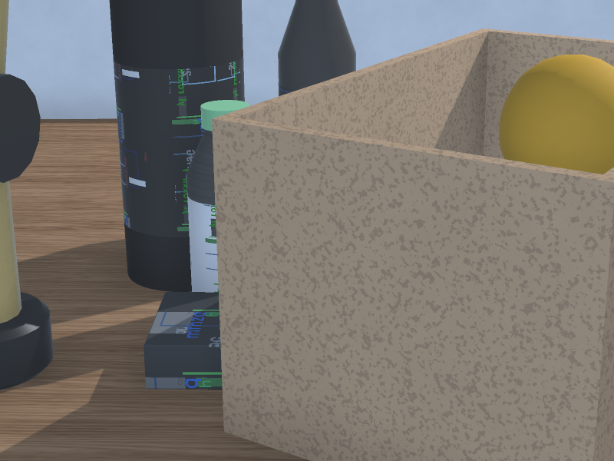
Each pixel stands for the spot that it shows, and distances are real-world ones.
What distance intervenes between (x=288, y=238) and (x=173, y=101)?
233 millimetres

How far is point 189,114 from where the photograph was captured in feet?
2.483

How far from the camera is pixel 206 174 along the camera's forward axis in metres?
0.707

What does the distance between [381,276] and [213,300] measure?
0.207 metres

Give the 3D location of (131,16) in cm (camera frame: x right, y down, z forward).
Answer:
(-11.3, -13.7, 74.3)

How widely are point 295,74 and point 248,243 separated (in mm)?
325

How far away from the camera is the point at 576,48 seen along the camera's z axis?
2.462 ft

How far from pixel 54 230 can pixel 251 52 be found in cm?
40.9

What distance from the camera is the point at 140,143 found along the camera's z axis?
0.770 metres

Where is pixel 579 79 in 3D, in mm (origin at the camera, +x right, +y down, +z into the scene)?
(150, -83, 634)

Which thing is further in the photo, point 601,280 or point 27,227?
point 27,227

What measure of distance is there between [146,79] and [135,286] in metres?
0.149

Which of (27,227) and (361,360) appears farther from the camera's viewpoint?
(27,227)

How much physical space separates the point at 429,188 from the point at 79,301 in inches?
14.07

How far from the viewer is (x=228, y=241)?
573 millimetres

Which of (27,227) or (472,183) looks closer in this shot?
(472,183)

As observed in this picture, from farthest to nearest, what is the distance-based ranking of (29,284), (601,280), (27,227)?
(27,227) → (29,284) → (601,280)

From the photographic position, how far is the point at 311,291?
21.77 inches

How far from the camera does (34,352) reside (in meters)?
0.667

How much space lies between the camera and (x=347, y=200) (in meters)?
0.526

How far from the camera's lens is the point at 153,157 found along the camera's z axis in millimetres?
768

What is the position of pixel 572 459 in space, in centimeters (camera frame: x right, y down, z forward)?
(11.5, 9.8, 49.8)

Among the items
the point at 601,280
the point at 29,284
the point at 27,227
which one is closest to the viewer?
the point at 601,280
